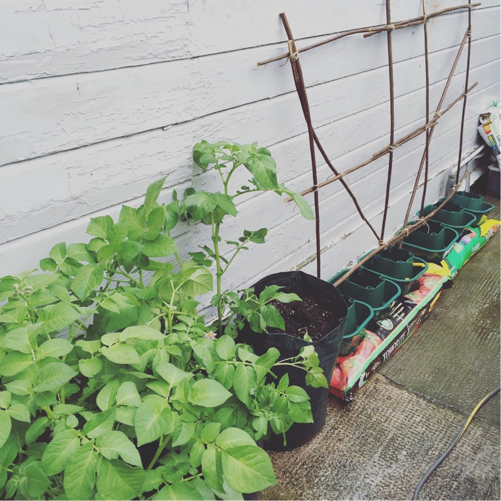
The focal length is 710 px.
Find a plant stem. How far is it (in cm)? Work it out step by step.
Location: (218, 278)
Edges: (212, 215), (220, 335)
Span in pixels = sqrt((220 - 212)^2 + (335 - 215)^2) = 120 px
Real span ≈ 34.9 cm
Distance = focal length * real span / span in pixels = 710 * 34.9 / 120 = 206.5 cm
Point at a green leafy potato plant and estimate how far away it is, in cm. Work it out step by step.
Location: (227, 206)
Edges: (229, 143), (255, 330)
Span in pixels = sqrt((255 - 229)^2 + (330 - 143)^2) = 189 px
Real span ≈ 52.7 cm
Distance = focal length * real span / span in pixels = 710 * 52.7 / 189 = 198.0 cm
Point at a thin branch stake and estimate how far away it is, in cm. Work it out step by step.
Location: (308, 119)
Edges: (284, 12), (319, 277)
Span in pixels = sqrt((319 - 284)^2 + (277 - 12)^2) = 267 px
Real span ≈ 83.5 cm
Distance = focal length * real span / span in pixels = 710 * 83.5 / 267 = 222.0 cm
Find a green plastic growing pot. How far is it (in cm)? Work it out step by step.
Location: (369, 290)
Edges: (335, 275), (394, 300)
Span in pixels = sqrt((394 - 335)^2 + (300 - 275)^2) = 64 px
Real span ≈ 24.9 cm
Distance = focal length * real span / span in pixels = 710 * 24.9 / 64 = 276.2 cm
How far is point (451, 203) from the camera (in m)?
3.530
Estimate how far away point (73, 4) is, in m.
1.703
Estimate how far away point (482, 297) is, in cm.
307.2
